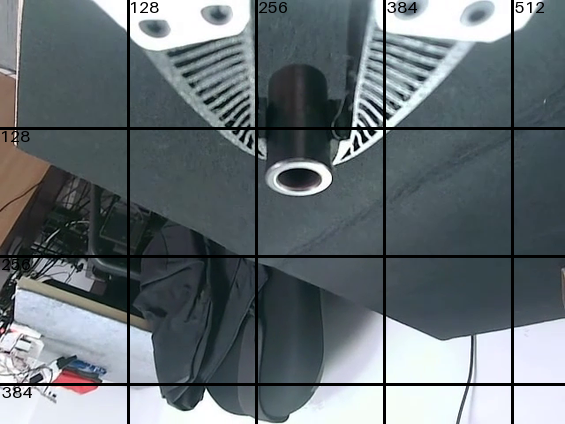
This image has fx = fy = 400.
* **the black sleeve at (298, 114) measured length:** 4.1 cm
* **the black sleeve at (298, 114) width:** 2.0 cm
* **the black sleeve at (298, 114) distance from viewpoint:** 11.8 cm
